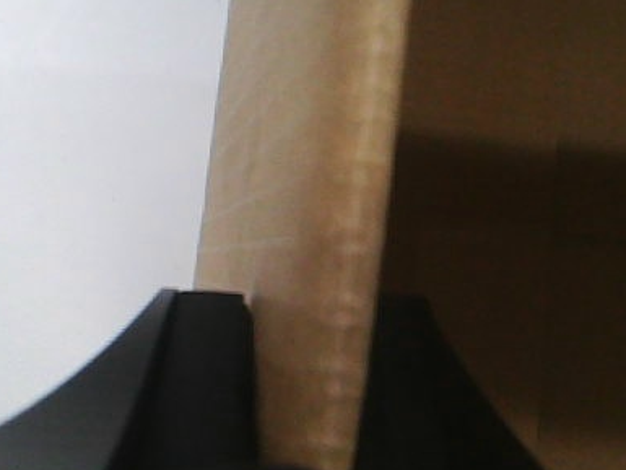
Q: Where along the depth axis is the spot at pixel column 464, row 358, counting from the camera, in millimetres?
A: 350 millimetres
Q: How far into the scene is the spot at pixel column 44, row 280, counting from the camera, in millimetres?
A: 396 millimetres
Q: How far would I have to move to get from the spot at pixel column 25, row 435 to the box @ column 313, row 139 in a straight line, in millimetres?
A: 43 millimetres
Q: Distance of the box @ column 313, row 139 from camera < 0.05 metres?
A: no
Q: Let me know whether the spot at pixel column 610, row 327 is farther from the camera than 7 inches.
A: yes
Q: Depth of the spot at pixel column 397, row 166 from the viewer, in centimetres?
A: 35.1 centimetres
